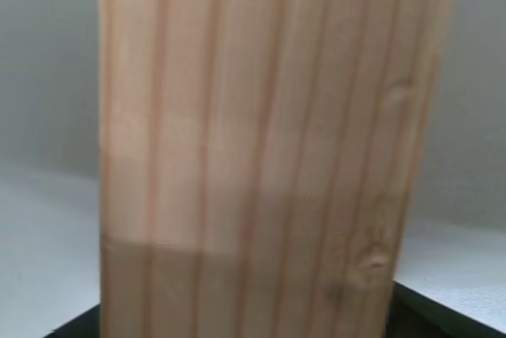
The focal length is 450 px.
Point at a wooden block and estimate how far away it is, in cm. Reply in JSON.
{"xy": [270, 64], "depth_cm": 5.6}
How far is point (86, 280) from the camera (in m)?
0.136
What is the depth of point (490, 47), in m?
0.102
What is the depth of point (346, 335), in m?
0.067
